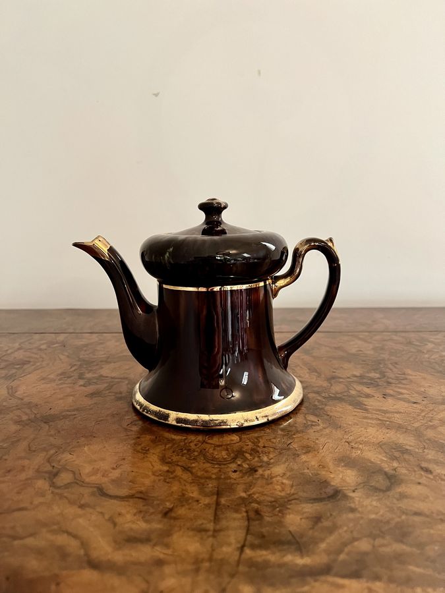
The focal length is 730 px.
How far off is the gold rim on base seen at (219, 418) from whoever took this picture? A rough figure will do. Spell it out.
Fifty-two centimetres

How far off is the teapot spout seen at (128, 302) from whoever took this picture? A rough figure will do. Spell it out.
Fifty-eight centimetres

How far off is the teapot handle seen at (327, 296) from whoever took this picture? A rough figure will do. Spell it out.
Fifty-eight centimetres

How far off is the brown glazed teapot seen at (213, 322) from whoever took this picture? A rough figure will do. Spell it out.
Fifty-two centimetres

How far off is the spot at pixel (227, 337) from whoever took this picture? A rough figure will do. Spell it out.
Fifty-three centimetres

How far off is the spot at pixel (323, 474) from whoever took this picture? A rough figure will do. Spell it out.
Forty-six centimetres

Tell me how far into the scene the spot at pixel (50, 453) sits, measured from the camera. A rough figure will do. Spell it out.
Fifty centimetres

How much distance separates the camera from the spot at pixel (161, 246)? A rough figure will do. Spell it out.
Fifty-two centimetres

